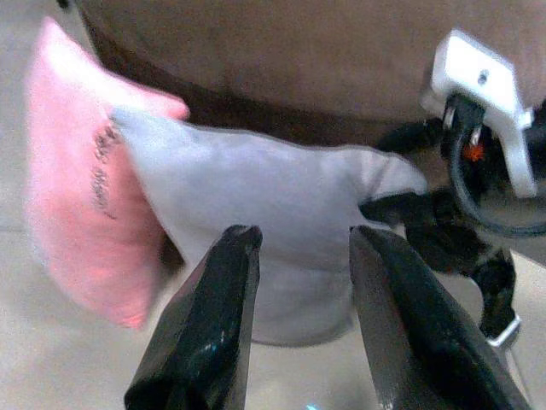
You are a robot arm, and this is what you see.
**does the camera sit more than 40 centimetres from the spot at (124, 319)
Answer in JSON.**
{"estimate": true}

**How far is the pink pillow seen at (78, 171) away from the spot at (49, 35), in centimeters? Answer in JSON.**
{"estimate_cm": 18.6}

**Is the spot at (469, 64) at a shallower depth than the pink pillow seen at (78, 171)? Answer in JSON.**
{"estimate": true}

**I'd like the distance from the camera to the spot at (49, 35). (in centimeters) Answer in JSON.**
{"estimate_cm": 42.7}

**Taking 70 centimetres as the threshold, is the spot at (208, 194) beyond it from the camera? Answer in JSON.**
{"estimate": false}

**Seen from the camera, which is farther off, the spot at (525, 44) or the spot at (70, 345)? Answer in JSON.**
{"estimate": "spot at (70, 345)"}

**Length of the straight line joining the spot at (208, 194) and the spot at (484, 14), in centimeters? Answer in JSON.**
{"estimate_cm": 33.0}

